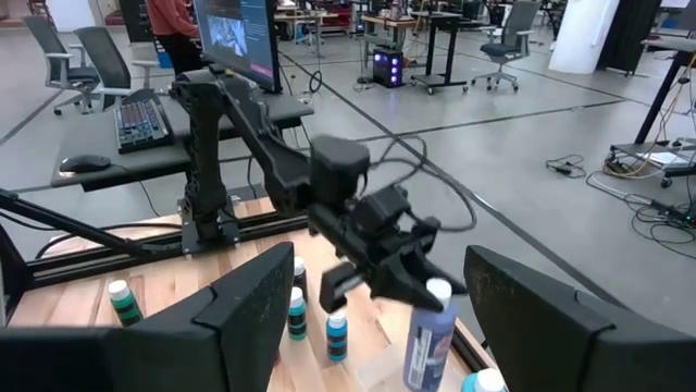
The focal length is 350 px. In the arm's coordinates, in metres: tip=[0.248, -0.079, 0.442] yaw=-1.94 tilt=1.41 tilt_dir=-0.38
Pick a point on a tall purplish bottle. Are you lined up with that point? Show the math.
Tall purplish bottle: pixel (431, 331)
Where the gripper would land if lowered vertically: below the picture
Gap right in the picture: about 0.088 m
Gap up in the picture: about 0.188 m
Picture right, in the arm's axes = (cos(yaw), sin(yaw)) = (cos(-1.94), sin(-1.94)) = (-0.361, -0.933)
Picture up, in the arm's axes = (-sin(yaw), cos(yaw)) = (0.933, -0.361)
Move = gap right * picture right + gap up * picture up = 0.088 * (-0.361, -0.933) + 0.188 * (0.933, -0.361) = (0.144, -0.150) m
Goal = tip + move = (0.248, -0.079) + (0.144, -0.150) = (0.392, -0.229) m
Distance to move = sqrt(0.144^2 + (-0.150)^2) = 0.208 m
Lined up (within 0.02 m)? 0.208 >= 0.02, so no
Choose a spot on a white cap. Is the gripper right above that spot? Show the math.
White cap: pixel (438, 286)
Where the gripper would land if lowered vertically: below the picture
Gap right in the picture: about 0.093 m
Gap up in the picture: about 0.204 m
Picture right, in the arm's axes = (cos(yaw), sin(yaw)) = (cos(-1.94), sin(-1.94)) = (-0.361, -0.933)
Picture up, in the arm's axes = (-sin(yaw), cos(yaw)) = (0.933, -0.361)
Move = gap right * picture right + gap up * picture up = 0.093 * (-0.361, -0.933) + 0.204 * (0.933, -0.361) = (0.157, -0.160) m
Goal = tip + move = (0.248, -0.079) + (0.157, -0.160) = (0.405, -0.239) m
Distance to move = sqrt(0.157^2 + (-0.160)^2) = 0.224 m
Lined up (within 0.02 m)? 0.224 >= 0.02, so no
